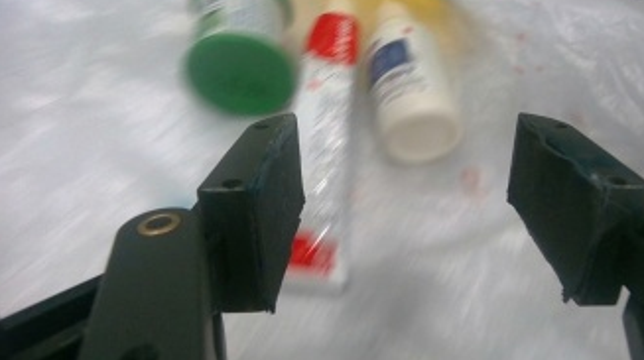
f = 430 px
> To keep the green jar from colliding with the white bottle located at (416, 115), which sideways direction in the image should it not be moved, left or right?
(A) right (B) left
(A)
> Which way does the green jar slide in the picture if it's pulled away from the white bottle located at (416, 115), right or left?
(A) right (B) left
(B)
